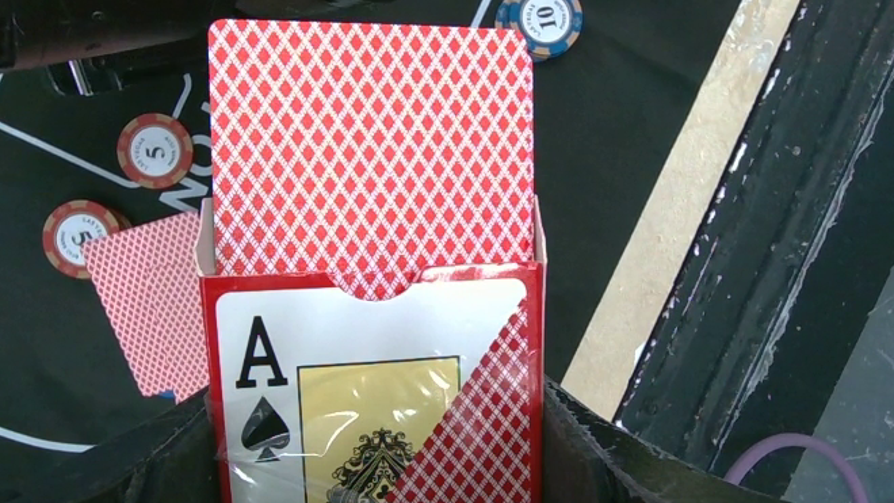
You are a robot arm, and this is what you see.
Prompt: Set the gripper width for the top card seen at (374, 187): how wide is it? Roughly is fine. Tell me briefly.
Response: Best guess: 62 mm.

